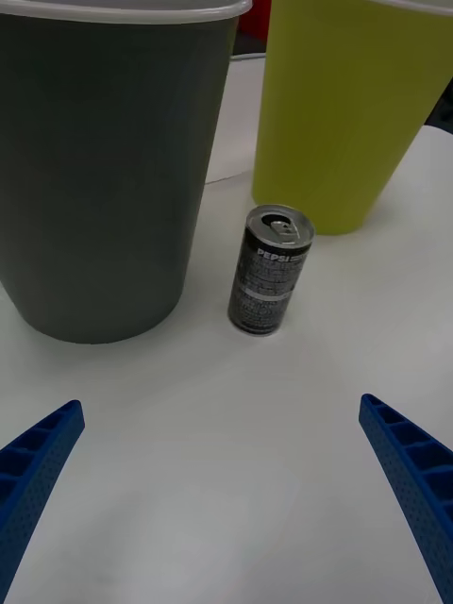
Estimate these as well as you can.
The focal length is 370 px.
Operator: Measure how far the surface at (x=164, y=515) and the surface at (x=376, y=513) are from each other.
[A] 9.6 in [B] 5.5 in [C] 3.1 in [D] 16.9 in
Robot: [B] 5.5 in
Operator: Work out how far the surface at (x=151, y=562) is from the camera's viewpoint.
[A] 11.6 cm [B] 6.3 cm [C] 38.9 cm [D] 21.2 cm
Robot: [D] 21.2 cm
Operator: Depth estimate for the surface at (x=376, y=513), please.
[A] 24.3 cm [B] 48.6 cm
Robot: [A] 24.3 cm
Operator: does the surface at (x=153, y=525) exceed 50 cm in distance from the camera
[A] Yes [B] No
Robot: [B] No
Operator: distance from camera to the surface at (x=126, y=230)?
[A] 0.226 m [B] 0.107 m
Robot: [A] 0.226 m
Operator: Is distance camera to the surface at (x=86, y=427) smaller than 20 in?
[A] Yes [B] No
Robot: [A] Yes
